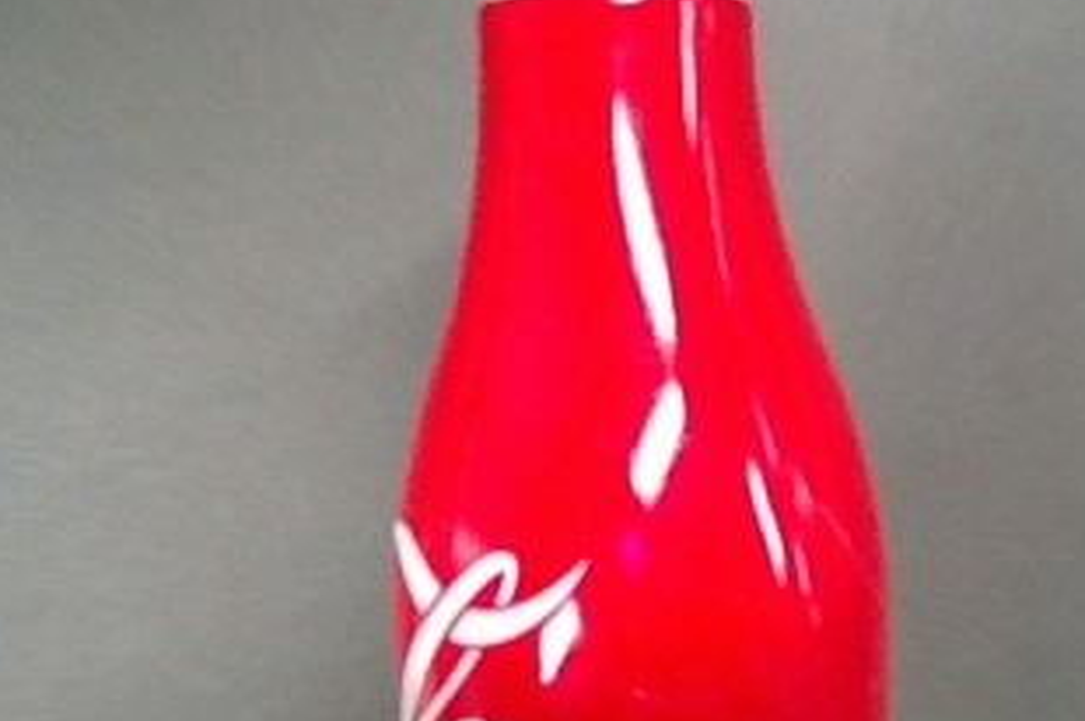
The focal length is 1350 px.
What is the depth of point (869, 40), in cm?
25.2
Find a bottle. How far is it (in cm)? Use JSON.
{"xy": [645, 617], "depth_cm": 11.8}
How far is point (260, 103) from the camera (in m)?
0.244
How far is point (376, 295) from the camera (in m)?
0.249
